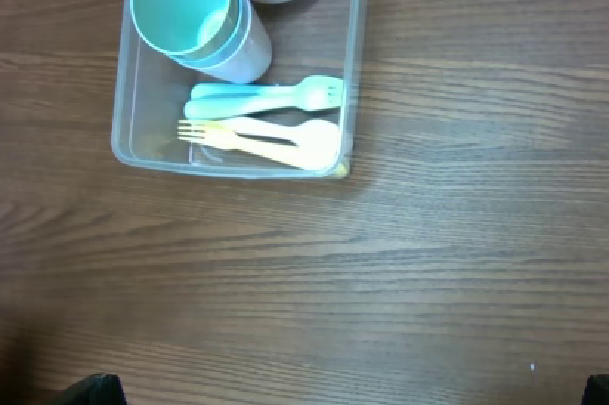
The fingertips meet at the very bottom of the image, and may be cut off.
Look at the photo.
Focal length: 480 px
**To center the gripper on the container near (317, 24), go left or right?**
Should be left.

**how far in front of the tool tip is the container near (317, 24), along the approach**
41.2 cm in the pointing direction.

